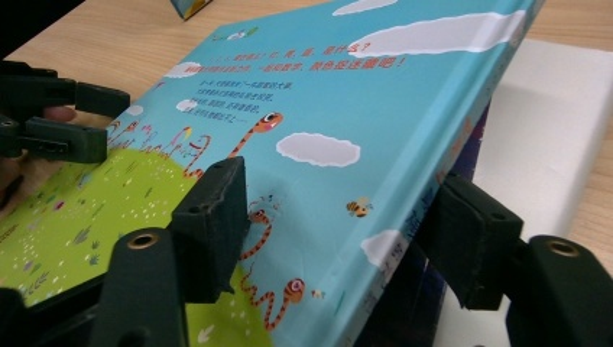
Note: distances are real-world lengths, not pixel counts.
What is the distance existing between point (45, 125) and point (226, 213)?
0.177 metres

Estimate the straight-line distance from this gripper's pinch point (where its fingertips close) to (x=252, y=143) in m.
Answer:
0.041

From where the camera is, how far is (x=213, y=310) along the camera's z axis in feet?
0.265

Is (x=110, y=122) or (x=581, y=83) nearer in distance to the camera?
(x=581, y=83)

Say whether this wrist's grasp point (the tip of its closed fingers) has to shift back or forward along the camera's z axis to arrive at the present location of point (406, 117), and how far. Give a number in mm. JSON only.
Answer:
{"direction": "back", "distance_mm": 22}

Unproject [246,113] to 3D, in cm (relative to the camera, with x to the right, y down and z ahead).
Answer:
(-3.0, -3.0, 16.0)

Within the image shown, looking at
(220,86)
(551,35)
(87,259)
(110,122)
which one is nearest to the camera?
(87,259)

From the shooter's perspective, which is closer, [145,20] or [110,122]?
[110,122]

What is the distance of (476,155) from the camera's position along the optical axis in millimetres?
130

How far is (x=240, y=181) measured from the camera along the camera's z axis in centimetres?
9.1

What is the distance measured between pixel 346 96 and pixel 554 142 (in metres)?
0.094

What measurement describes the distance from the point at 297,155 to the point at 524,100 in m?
0.118

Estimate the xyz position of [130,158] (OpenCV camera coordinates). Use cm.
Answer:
(-10.8, -0.9, 19.3)

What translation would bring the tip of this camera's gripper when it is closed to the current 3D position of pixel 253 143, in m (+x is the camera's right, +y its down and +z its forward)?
(-0.030, -0.019, 0.018)

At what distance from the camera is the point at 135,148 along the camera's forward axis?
0.199 meters

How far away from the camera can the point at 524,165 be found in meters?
0.130

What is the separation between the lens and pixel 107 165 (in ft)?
0.665

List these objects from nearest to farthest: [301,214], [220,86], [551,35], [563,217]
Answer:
[301,214], [563,217], [220,86], [551,35]

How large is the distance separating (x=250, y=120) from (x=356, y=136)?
0.230ft

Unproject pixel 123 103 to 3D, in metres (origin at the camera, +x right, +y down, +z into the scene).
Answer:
(-0.154, -0.059, 0.264)

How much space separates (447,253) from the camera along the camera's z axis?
0.262 ft

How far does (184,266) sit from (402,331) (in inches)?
2.83

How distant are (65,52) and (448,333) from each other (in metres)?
0.482

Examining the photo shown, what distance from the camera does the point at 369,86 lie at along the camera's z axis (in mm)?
110

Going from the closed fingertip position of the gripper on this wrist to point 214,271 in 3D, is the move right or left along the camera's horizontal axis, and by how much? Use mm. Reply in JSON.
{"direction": "left", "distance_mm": 29}

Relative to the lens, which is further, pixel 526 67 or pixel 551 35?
pixel 551 35

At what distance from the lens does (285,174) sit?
10.1 cm
